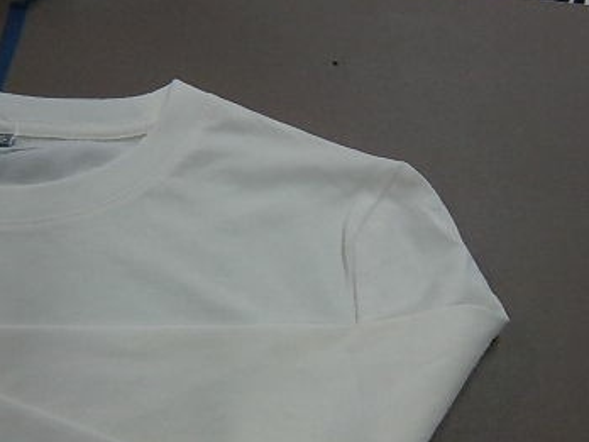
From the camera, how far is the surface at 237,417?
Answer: Roughly 340 millimetres from the viewpoint.
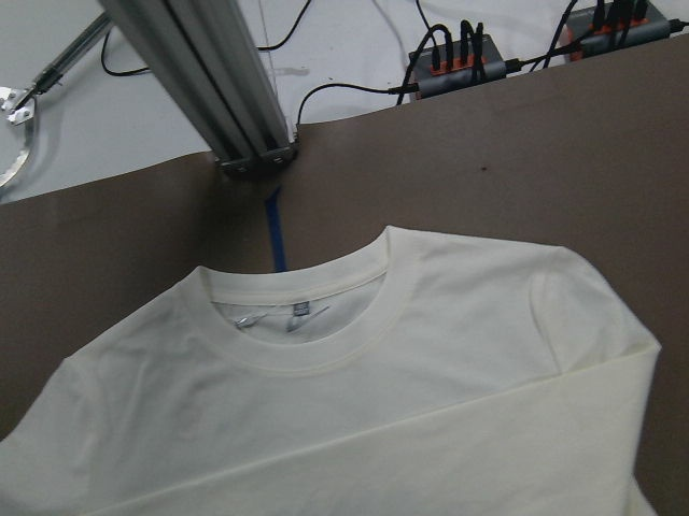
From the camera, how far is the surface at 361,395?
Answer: Roughly 388 millimetres from the viewpoint.
